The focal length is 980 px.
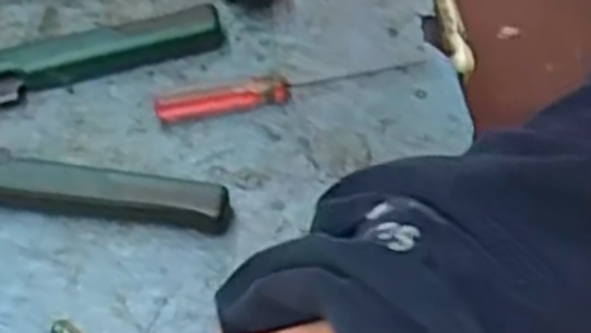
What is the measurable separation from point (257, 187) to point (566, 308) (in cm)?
16.9

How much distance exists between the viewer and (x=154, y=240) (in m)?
0.390

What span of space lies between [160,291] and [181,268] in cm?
1.2

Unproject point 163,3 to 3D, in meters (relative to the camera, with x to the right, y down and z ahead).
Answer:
(-0.062, -0.077, 0.467)

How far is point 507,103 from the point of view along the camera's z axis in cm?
157.4

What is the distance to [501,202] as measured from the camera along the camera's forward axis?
28.3cm

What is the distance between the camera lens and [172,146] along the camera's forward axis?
0.417 m

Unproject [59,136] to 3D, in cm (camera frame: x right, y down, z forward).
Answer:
(-10.0, -1.3, 42.0)

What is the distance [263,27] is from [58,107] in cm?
9.9

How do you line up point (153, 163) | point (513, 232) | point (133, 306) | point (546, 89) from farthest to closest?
1. point (546, 89)
2. point (153, 163)
3. point (133, 306)
4. point (513, 232)

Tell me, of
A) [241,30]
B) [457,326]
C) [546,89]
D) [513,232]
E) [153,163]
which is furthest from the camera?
[546,89]

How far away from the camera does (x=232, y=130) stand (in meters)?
0.420

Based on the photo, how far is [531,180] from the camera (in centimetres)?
28.7

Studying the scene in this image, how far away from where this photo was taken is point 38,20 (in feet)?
1.516

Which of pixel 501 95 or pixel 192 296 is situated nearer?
pixel 192 296

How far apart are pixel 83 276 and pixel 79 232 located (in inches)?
0.81

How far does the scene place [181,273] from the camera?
1.251 feet

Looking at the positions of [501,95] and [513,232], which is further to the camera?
[501,95]

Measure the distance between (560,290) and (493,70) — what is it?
1337 mm

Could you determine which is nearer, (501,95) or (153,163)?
(153,163)

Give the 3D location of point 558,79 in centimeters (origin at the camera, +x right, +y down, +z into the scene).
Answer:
(42.6, -14.2, 157.8)

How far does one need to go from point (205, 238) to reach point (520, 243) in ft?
0.503

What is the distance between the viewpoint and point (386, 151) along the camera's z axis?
410 millimetres
